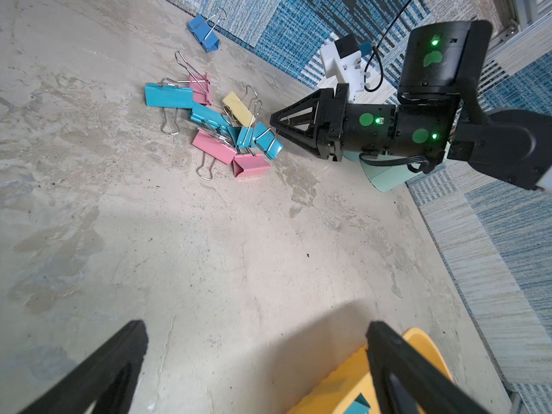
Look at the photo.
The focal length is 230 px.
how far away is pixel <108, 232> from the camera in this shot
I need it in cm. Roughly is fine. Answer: 17 centimeters
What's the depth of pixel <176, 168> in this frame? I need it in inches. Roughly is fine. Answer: 9 inches
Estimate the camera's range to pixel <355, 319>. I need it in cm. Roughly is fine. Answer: 32 centimeters
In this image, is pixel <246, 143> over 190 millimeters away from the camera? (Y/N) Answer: Y
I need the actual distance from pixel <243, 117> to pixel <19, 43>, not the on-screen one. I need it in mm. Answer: 225 millimeters
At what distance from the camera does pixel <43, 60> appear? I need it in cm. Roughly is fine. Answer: 19 centimeters
